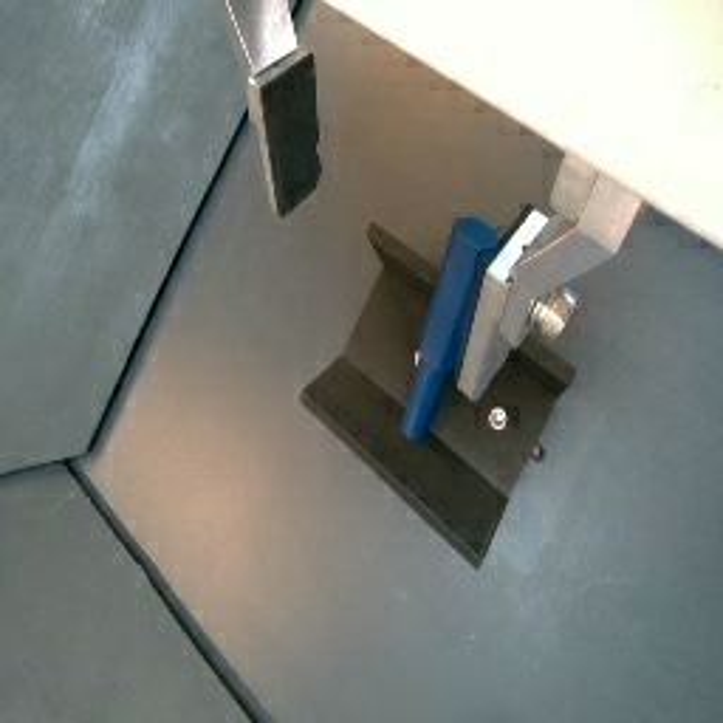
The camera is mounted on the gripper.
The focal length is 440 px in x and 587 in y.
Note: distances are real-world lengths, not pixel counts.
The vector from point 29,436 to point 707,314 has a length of 44.2 cm.
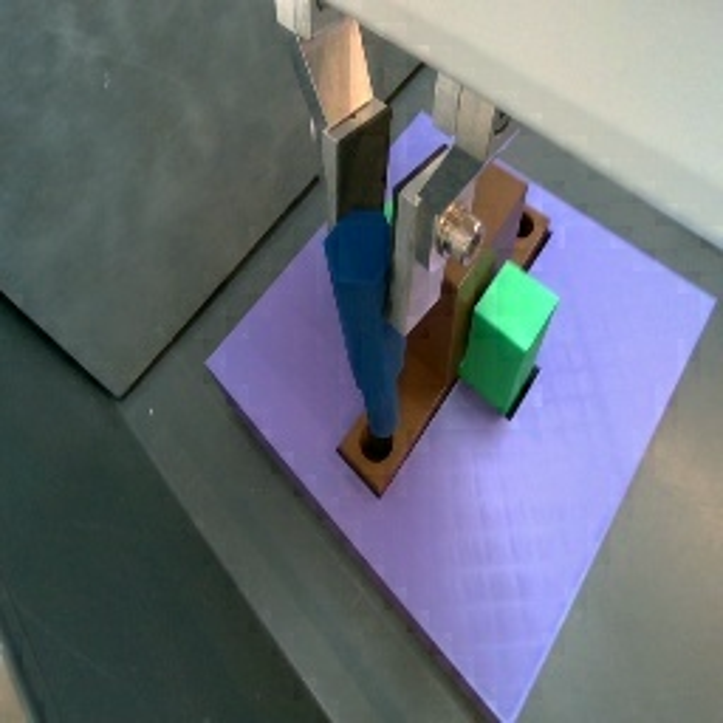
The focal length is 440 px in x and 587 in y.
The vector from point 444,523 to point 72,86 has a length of 33.9 cm.
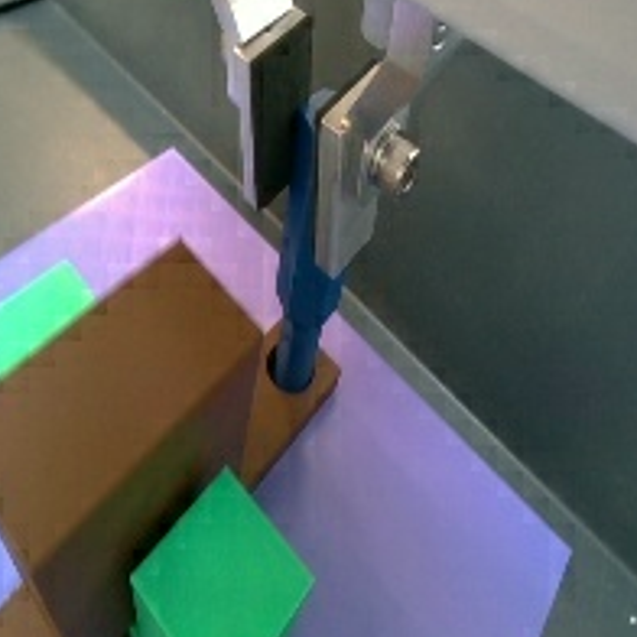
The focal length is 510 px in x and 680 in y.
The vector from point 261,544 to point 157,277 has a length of 5.4 cm.
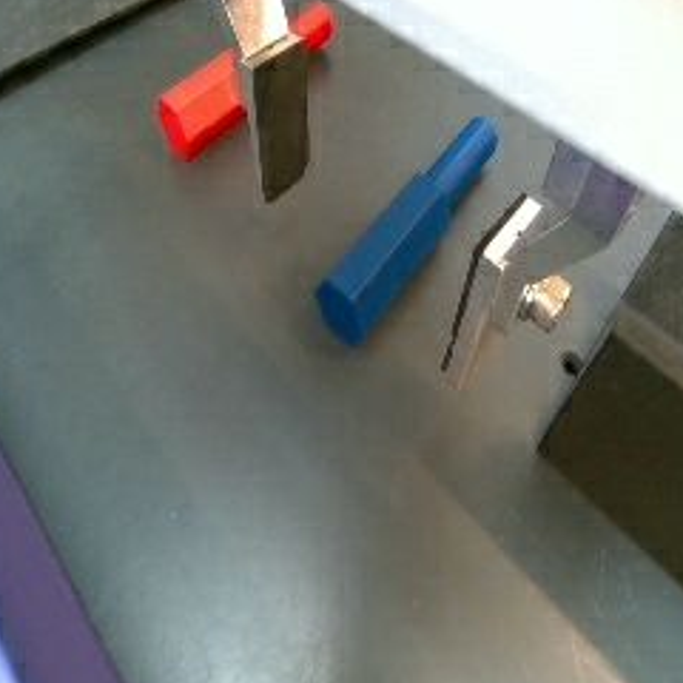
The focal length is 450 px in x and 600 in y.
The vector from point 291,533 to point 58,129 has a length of 19.1 cm.
